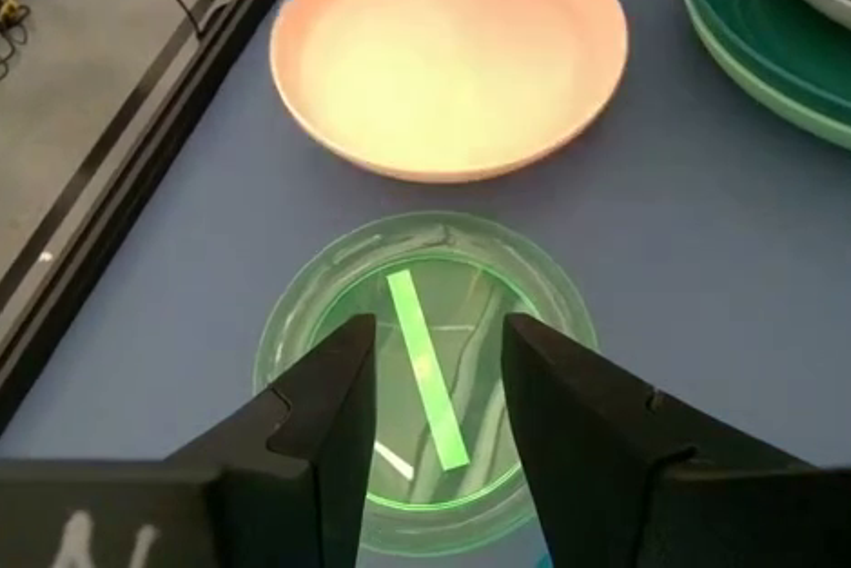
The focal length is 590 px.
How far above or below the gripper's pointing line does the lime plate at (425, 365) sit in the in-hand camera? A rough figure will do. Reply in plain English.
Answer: Nudge it 0.09 meters down.
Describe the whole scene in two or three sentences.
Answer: A see-through green plate sits on a blue-grey surface with a bright green strip over it. Beyond it is a peach-coloured dish, and some stacked green dishes are partly visible at the top right. A dark edge runs along the left side, with a grey floor past it.
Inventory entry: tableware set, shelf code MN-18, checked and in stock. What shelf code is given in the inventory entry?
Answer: The shelf code is MN-18.
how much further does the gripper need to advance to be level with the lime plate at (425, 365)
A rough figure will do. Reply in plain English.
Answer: Something like 0.15 meters.
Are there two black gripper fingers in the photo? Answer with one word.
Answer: Yes
